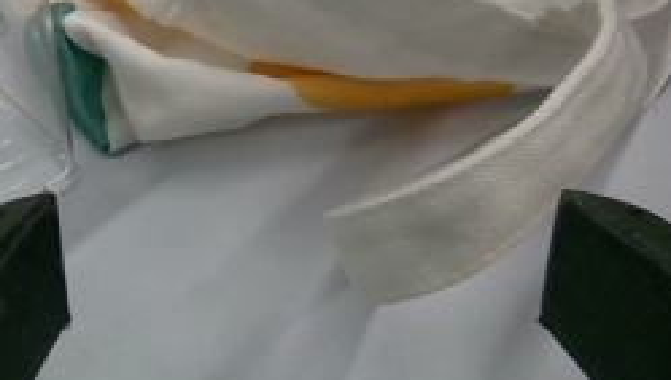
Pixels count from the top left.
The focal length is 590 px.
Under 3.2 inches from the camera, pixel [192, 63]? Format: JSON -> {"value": false}
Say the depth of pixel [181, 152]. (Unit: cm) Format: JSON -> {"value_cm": 20.5}
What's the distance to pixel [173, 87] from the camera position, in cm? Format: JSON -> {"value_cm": 17.4}
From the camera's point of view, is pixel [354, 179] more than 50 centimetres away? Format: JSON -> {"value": false}
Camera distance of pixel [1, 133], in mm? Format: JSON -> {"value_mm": 192}
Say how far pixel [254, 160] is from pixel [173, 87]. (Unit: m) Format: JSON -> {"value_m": 0.046}
